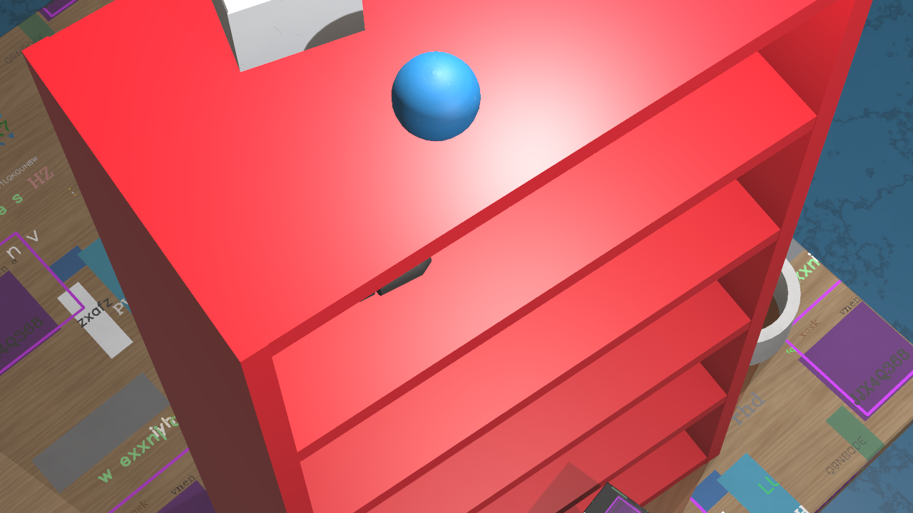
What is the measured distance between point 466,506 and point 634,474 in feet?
1.053

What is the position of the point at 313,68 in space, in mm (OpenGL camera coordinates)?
(-66, 87, -837)

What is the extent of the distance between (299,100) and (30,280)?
787mm

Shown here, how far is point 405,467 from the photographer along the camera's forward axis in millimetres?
1033

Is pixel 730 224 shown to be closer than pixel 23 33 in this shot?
Yes

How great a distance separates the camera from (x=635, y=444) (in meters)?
1.322

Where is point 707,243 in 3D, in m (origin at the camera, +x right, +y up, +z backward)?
(0.152, 0.008, -1.094)

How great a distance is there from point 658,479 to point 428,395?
17.60 inches

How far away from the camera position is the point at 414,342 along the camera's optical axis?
36.26 inches

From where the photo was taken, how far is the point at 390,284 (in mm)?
919

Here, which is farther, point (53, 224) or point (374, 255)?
point (53, 224)

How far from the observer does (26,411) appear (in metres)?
1.500

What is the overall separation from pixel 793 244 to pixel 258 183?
2.753 feet

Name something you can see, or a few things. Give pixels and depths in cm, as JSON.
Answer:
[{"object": "ball", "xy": [436, 96], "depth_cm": 78.6}]

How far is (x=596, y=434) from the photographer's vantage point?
4.349 feet

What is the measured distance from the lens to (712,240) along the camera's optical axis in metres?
1.094

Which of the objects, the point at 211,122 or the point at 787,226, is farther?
the point at 787,226

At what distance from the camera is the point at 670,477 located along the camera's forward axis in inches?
57.13
